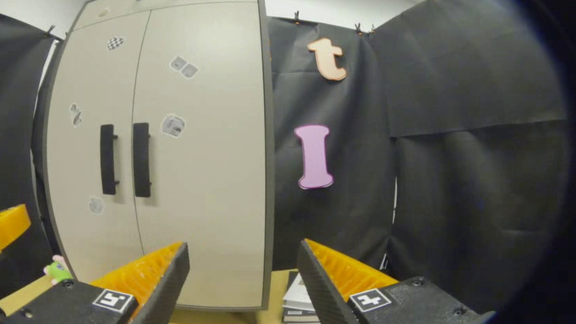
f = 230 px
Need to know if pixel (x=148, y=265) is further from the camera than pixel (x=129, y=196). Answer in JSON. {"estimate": false}
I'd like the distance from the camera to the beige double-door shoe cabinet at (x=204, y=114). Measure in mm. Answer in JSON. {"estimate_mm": 364}
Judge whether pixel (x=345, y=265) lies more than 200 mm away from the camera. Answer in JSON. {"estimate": false}
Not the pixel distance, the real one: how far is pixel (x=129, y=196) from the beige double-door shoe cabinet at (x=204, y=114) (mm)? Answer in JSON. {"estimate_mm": 236}
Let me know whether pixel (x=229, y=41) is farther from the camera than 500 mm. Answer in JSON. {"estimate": false}
